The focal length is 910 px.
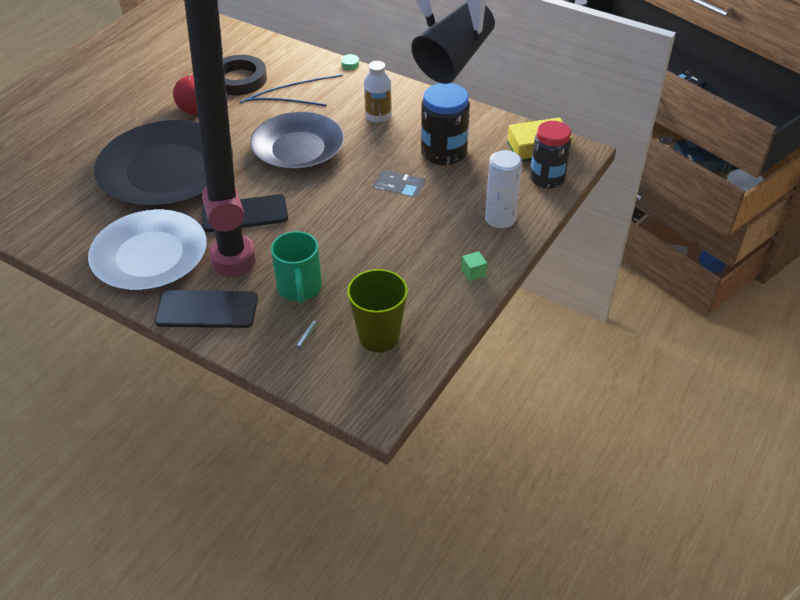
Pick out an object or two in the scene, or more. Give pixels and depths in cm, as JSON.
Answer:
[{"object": "plate", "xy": [297, 139], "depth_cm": 173.9}]

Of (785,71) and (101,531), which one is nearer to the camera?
(101,531)

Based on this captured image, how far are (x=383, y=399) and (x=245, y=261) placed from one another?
347mm

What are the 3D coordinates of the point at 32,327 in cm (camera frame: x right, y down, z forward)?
(-93.8, 7.1, 230.8)

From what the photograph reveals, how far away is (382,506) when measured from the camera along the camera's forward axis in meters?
1.946

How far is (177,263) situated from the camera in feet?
4.933

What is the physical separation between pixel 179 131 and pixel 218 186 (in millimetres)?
435

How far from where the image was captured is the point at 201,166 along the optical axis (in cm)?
168.4

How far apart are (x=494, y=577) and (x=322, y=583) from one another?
0.349 meters

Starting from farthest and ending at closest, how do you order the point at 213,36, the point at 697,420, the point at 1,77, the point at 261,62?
1. the point at 1,77
2. the point at 697,420
3. the point at 261,62
4. the point at 213,36

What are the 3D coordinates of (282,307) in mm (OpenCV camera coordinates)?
(-186, 11, 1442)

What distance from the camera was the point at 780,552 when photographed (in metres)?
1.865

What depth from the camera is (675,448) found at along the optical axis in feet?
6.697

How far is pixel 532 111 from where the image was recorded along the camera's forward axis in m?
2.005

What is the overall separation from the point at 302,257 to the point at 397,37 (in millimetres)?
819

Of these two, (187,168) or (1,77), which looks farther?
(1,77)

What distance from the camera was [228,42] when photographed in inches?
78.32

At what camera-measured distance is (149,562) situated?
6.100ft
